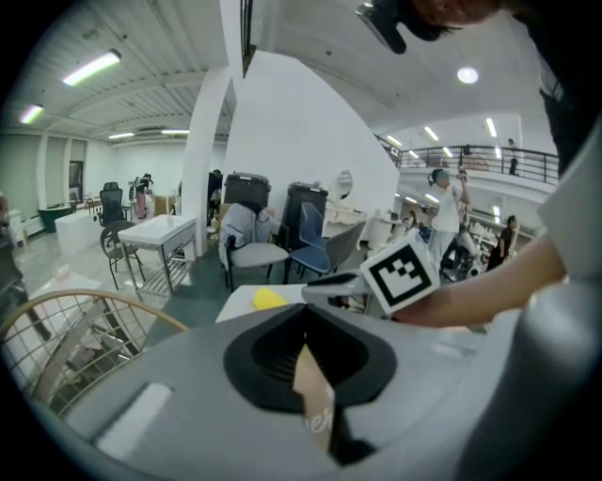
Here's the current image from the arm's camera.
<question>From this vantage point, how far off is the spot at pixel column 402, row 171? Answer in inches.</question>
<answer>Depth: 174.3in.</answer>
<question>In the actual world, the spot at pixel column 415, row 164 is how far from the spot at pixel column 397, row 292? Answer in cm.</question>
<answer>Approximately 668.9cm.</answer>
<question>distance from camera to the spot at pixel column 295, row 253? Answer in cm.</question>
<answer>It's 118.3cm away.</answer>
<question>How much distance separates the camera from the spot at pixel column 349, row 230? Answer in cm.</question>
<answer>That's 86.6cm.</answer>
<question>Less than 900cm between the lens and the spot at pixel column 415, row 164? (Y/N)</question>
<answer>Y.</answer>
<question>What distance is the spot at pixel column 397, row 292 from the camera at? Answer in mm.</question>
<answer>Roughly 125mm from the viewpoint.</answer>
